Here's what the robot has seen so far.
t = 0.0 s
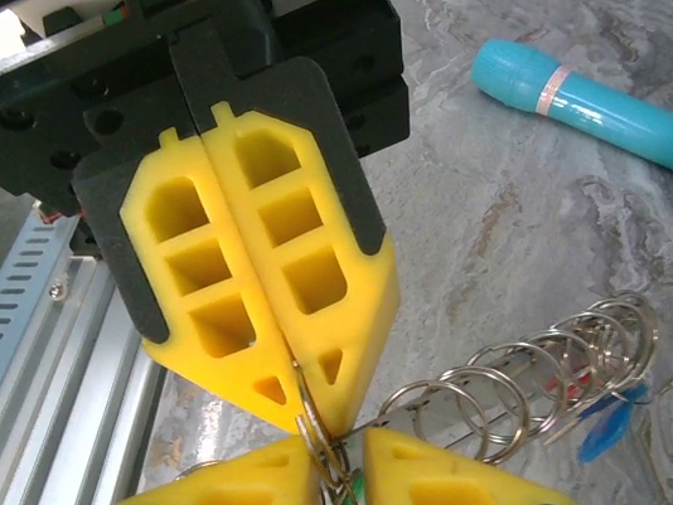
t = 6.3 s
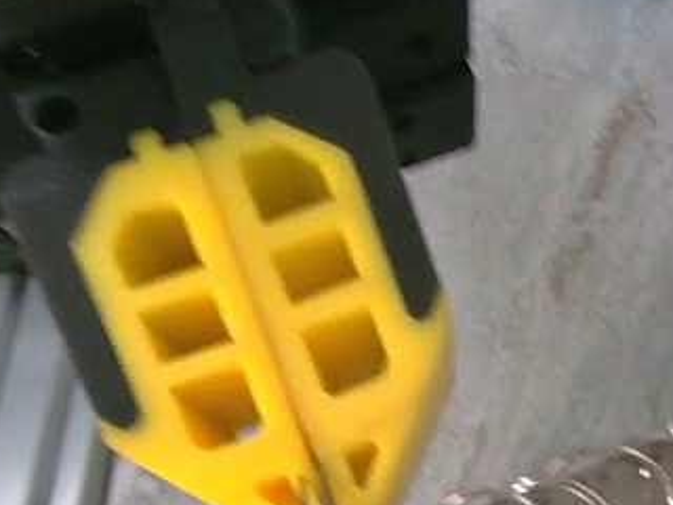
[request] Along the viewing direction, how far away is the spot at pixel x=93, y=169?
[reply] 11.6 cm.
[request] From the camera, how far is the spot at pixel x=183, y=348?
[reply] 12.0 cm.
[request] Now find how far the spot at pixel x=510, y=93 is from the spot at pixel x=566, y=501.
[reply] 29.5 cm.
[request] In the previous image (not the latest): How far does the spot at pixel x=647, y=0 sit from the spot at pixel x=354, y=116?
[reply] 50.7 cm.
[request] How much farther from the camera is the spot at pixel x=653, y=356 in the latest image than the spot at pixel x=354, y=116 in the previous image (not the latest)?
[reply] 14.4 cm.
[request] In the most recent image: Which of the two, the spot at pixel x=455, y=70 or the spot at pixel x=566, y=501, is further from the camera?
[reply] The spot at pixel x=455, y=70.
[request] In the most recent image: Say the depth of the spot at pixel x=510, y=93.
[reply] 38.3 cm.
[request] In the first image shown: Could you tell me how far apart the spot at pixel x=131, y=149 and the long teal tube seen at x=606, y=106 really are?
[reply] 35.5 cm.
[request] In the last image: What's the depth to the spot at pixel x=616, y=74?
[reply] 37.6 cm.
